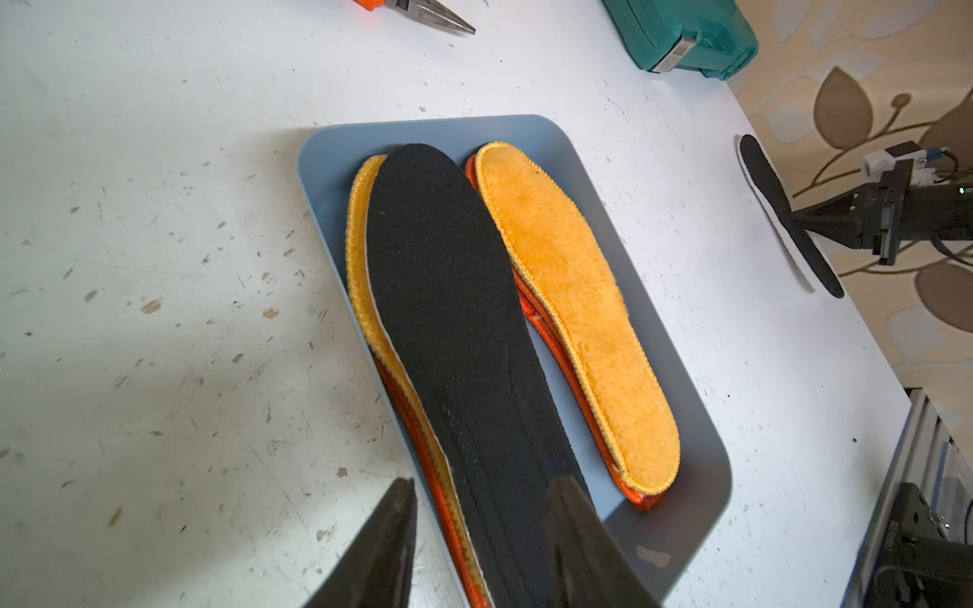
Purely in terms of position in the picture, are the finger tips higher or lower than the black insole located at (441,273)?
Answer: lower
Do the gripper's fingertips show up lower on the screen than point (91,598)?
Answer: no
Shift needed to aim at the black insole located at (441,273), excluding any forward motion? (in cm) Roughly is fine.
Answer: 2 centimeters left, 2 centimeters up
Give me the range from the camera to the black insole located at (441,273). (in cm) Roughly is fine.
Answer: 17 centimeters
